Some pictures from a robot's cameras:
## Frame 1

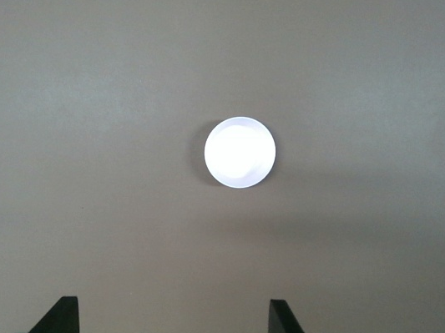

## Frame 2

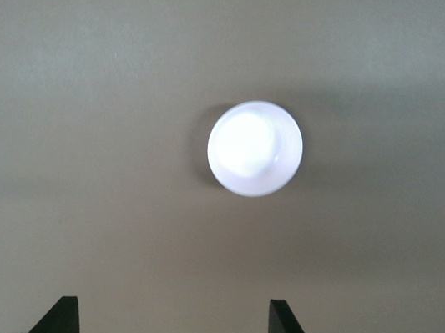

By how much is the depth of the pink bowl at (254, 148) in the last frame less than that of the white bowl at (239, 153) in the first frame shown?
5.7 inches
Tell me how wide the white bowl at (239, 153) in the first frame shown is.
4.8 inches
